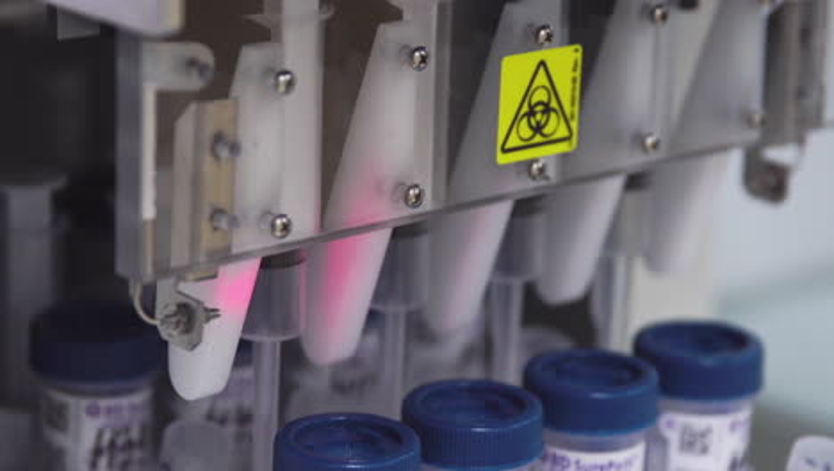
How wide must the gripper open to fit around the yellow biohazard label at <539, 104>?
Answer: To fit around the yellow biohazard label at <539, 104>, the fingers should spread 0.020 m.
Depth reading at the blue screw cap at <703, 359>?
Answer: The camera sees the blue screw cap at <703, 359> at a depth of 0.600 m.
